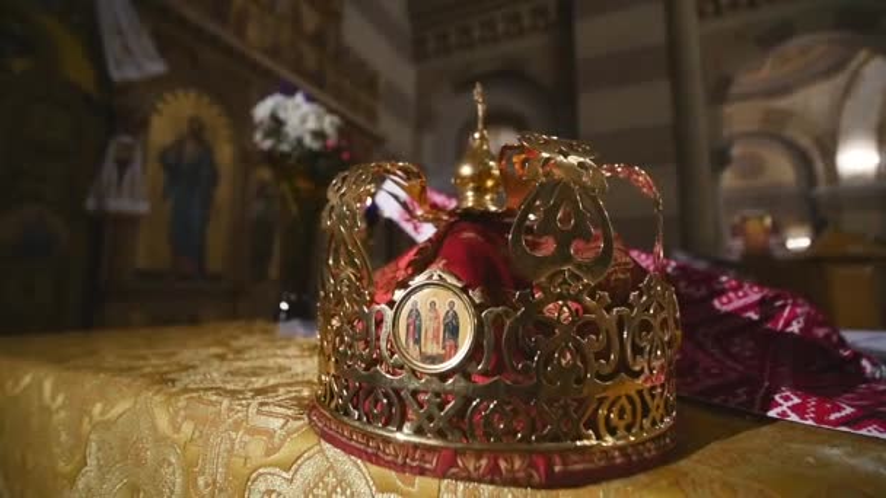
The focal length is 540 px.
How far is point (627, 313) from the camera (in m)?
0.705
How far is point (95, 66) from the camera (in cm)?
261.5
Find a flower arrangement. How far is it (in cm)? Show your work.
Pixel: (299, 143)
Opposite edges: (271, 95), (324, 187)
Span in pixels = √((324 - 271)² + (187 - 95)²) = 106 px
Actual span ≈ 32.4 cm
Depth = focal length · actual span / span in pixels = 540 · 32.4 / 106 = 165.1 cm
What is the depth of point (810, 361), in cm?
105.8
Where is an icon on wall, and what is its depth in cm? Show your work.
Pixel: (188, 187)
Opposite edges: (185, 277), (191, 91)
Span in pixels = √((191 - 185)² + (277 - 91)²) = 186 px
Actual span ≈ 108.0 cm
Depth = focal length · actual span / span in pixels = 540 · 108.0 / 186 = 313.5 cm
